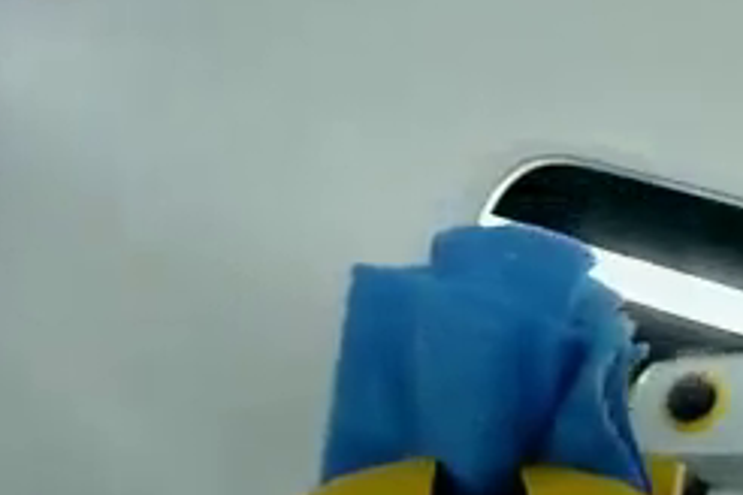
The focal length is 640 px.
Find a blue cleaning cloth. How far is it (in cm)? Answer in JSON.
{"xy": [487, 360], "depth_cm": 10.8}
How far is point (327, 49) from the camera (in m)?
0.20
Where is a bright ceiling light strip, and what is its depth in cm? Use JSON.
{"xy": [647, 285], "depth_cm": 13.2}
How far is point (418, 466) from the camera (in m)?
0.10
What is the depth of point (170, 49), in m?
0.23
